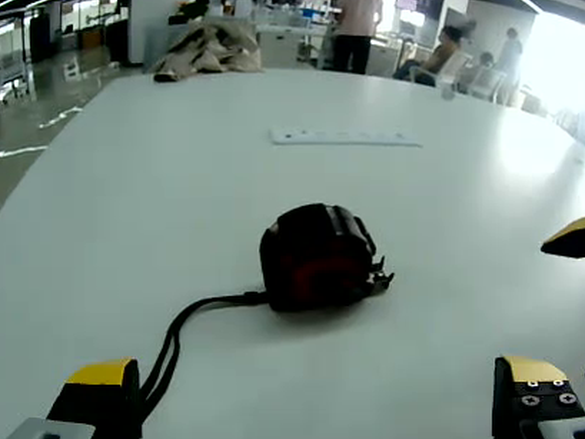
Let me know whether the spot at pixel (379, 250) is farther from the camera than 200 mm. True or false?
true
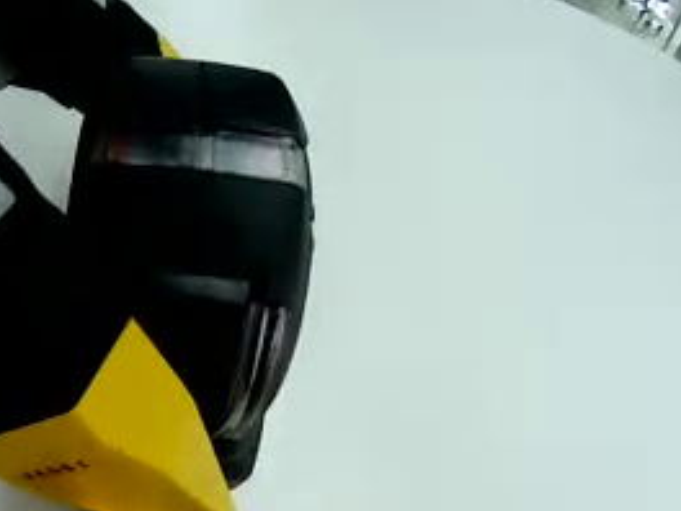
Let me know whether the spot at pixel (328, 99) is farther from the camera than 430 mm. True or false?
false
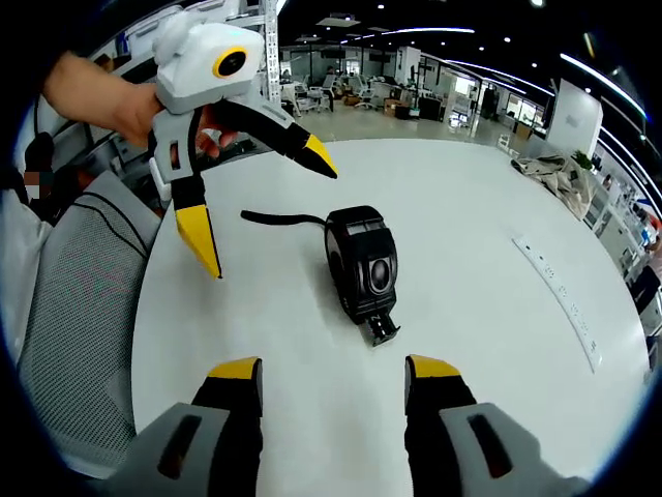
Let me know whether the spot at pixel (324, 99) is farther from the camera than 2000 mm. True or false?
true
